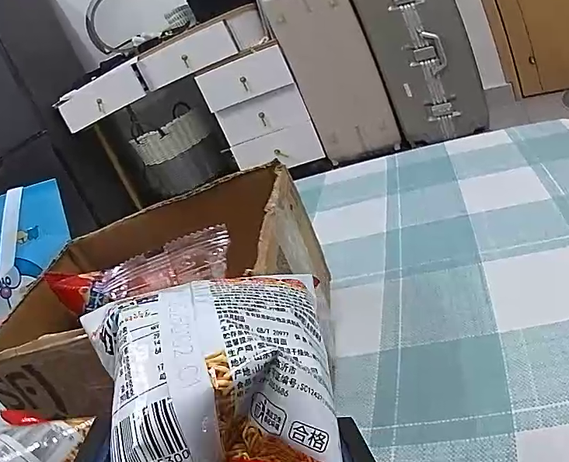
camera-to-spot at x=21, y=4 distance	1.99 m
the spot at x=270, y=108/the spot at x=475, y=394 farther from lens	The spot at x=270, y=108
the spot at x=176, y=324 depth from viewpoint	0.12 m
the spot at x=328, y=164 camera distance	2.06 m
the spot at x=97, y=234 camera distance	0.38 m
